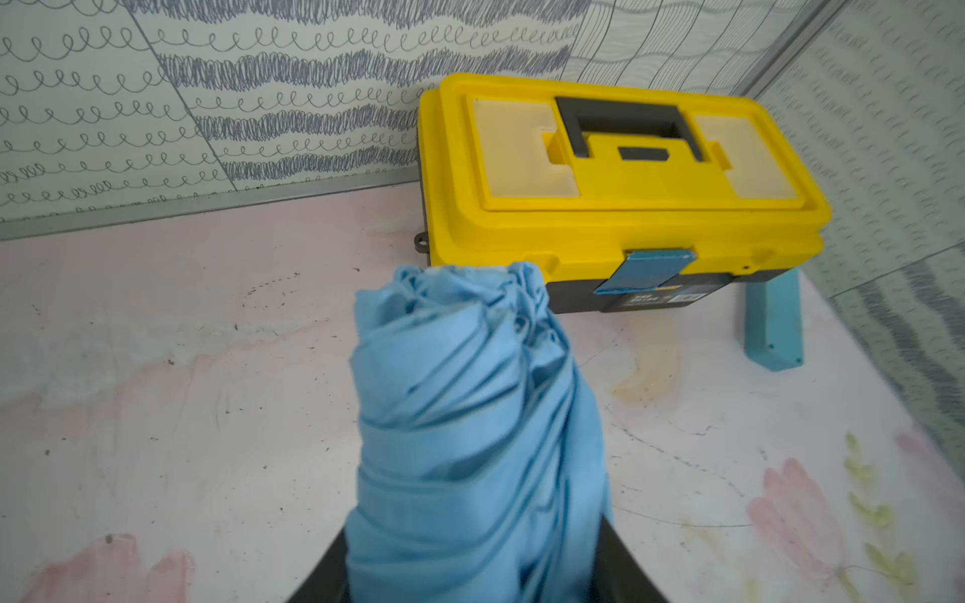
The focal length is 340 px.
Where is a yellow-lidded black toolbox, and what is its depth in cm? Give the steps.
Position in the image: (651, 193)
Edges: (422, 185), (828, 220)
Size in pixels = √((828 − 422)² + (220 − 185)²) = 408 px
Actual size ≈ 34.1 cm
Depth = focal length × actual size / size in pixels = 340 × 34.1 / 408 = 28.4 cm
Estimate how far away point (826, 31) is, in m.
0.50
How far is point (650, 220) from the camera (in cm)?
24.8
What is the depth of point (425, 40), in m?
0.34
